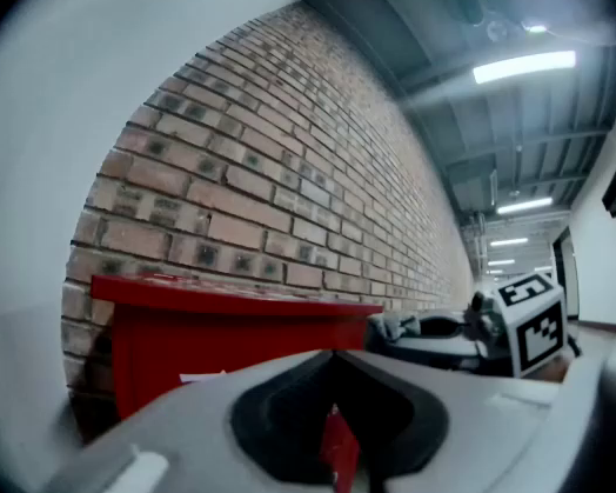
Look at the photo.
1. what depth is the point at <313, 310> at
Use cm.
19.2cm
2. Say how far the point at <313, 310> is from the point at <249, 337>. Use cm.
7.4cm
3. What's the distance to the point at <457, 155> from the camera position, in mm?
1898mm
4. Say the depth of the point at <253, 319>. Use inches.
6.2in
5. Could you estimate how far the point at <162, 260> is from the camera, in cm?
26.8cm
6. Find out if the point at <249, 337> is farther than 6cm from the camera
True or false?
True
